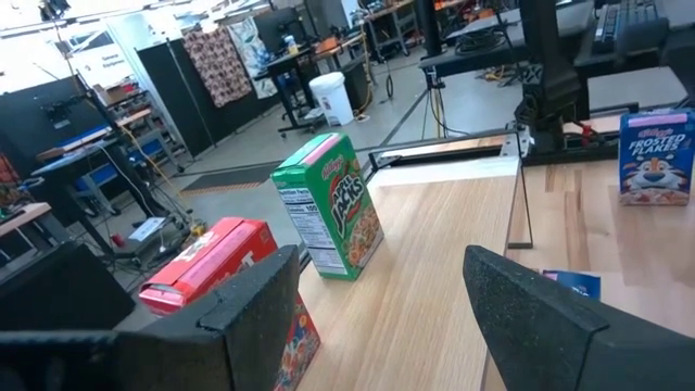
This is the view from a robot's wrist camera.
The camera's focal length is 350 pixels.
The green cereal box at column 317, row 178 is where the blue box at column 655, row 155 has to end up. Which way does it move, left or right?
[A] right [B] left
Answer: B
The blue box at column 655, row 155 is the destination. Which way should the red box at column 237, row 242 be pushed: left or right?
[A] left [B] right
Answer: B
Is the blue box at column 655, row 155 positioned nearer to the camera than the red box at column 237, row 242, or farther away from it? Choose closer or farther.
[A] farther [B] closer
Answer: A
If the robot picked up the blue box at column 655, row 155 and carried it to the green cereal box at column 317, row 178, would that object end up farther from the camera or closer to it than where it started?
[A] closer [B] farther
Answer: A
